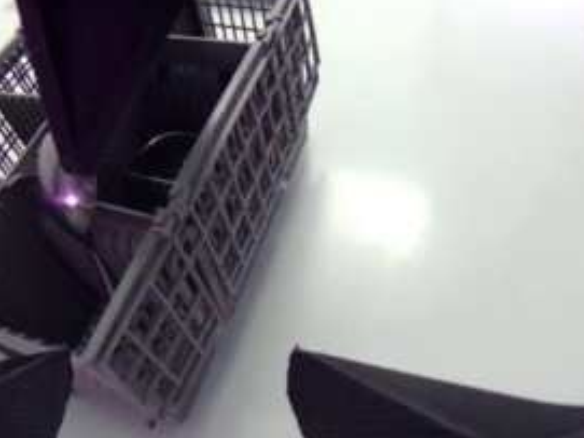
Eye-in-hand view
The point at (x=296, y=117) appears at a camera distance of 10.6 inches.
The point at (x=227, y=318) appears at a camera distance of 9.2 inches.
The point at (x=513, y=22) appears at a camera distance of 15.6 inches.
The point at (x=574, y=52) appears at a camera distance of 14.6 inches.
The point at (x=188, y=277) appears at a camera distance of 7.5 inches.
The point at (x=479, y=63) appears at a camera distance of 14.3 inches.
